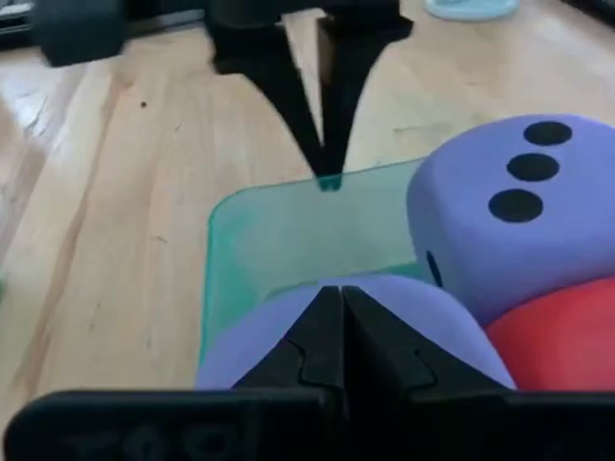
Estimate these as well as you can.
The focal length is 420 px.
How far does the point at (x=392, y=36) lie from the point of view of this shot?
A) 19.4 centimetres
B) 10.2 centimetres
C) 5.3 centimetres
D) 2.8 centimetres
A

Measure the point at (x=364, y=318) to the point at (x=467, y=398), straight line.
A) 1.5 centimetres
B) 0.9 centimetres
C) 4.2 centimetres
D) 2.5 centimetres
C

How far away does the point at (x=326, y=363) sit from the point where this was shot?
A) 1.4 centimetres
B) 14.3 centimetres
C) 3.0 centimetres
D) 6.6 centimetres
D

